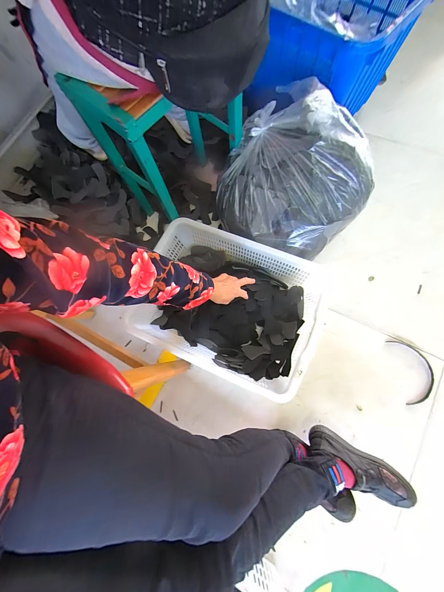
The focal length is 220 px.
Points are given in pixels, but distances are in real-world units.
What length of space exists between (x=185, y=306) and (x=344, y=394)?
1.966ft

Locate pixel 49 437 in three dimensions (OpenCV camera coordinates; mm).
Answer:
(-196, 160, 246)

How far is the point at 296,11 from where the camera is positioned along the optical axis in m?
0.597

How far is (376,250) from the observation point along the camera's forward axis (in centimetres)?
79.2

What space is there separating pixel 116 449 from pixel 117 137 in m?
0.984

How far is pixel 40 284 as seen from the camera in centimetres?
20.0

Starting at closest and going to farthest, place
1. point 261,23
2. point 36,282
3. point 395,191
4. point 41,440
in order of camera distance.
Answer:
point 36,282 < point 41,440 < point 261,23 < point 395,191

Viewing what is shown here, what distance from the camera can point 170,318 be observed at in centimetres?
74.5

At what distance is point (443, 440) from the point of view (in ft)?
2.105

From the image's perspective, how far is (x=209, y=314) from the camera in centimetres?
72.5

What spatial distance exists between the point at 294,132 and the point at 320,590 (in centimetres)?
123.8

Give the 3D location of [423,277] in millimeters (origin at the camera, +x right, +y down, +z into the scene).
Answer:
(717, -66, 771)

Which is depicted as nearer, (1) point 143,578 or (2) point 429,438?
(1) point 143,578

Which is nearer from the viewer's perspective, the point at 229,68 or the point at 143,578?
the point at 143,578

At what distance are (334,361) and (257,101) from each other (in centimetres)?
109.2

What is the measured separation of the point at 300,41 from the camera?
2.174 ft

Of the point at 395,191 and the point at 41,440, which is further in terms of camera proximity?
the point at 395,191

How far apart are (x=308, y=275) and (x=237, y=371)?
369mm

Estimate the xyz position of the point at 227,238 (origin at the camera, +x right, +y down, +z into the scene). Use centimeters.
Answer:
(1.7, -18.6, 69.5)

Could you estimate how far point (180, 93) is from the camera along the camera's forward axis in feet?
1.347

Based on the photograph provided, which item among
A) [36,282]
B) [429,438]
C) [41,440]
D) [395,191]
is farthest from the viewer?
[395,191]

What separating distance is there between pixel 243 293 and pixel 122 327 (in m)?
0.500

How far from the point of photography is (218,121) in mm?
668
